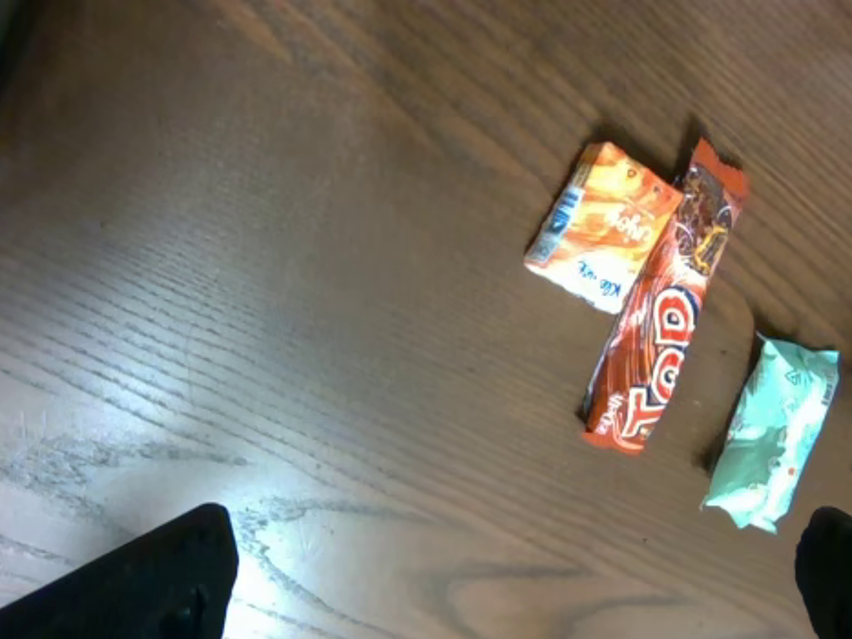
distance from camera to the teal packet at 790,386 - 0.374 m.
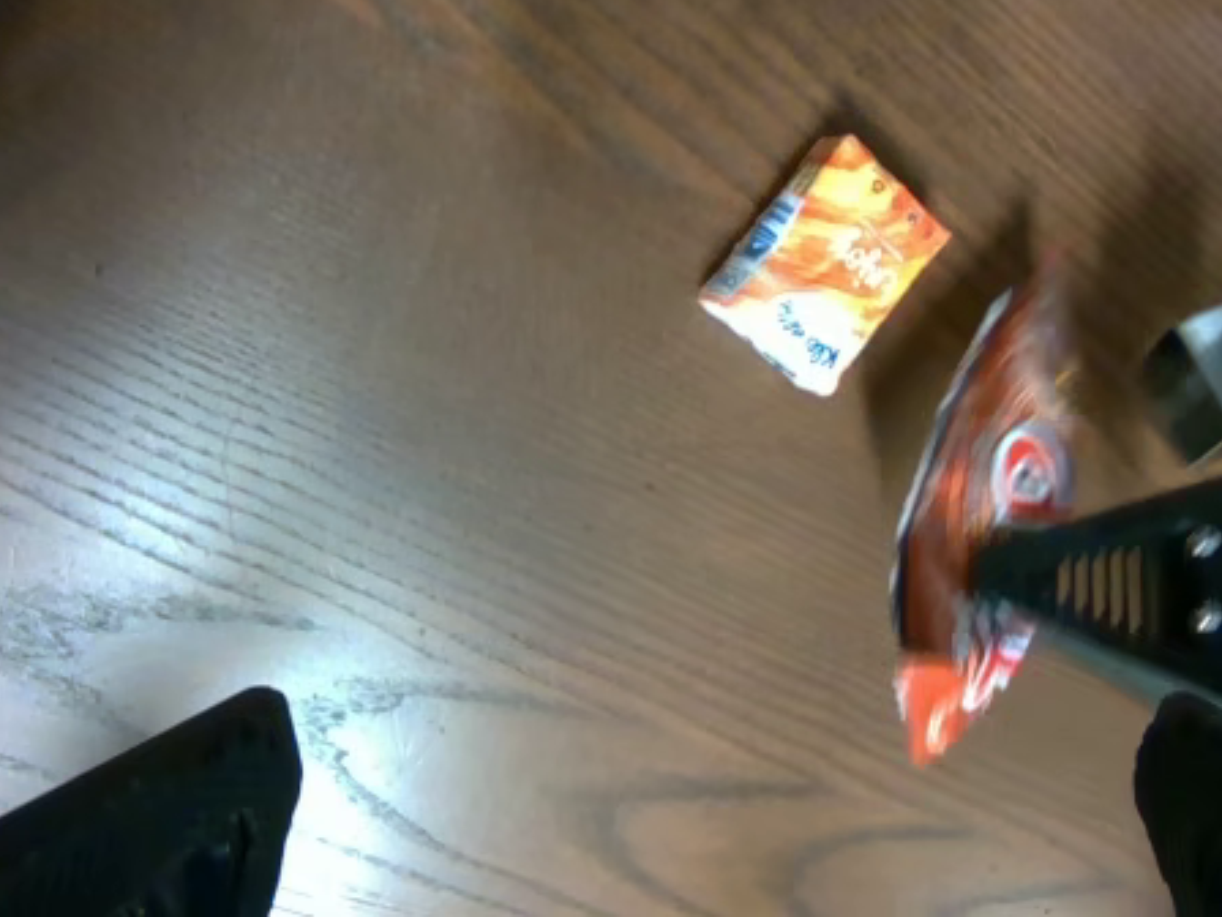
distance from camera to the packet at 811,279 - 0.293 m.
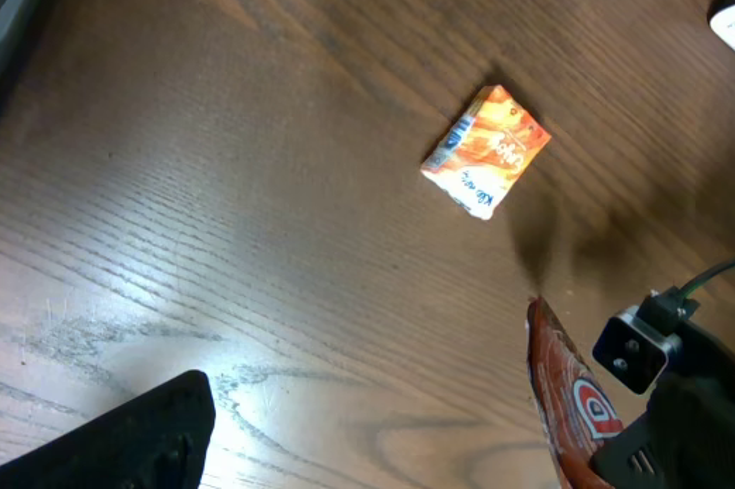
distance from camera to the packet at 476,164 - 0.293 m.
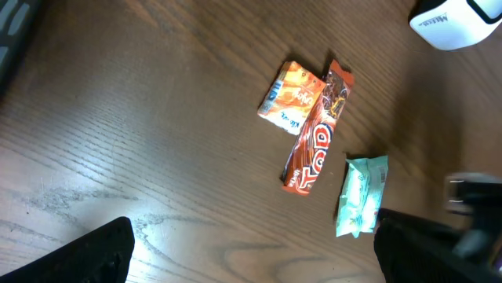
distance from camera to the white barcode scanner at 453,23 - 0.310 m.
